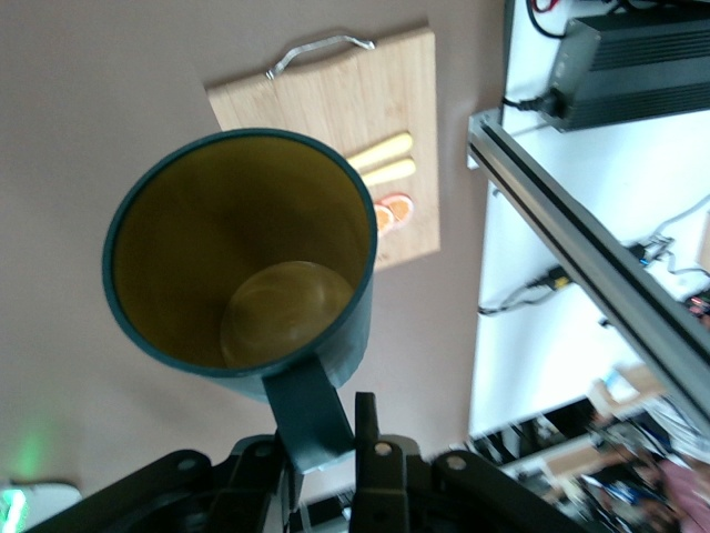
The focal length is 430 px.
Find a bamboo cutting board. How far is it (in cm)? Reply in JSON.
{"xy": [353, 99], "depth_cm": 46.4}
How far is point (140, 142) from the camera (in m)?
0.45
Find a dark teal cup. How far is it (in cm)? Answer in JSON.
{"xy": [240, 249], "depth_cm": 18.0}
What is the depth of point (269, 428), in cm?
98.2
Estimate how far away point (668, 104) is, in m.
0.56
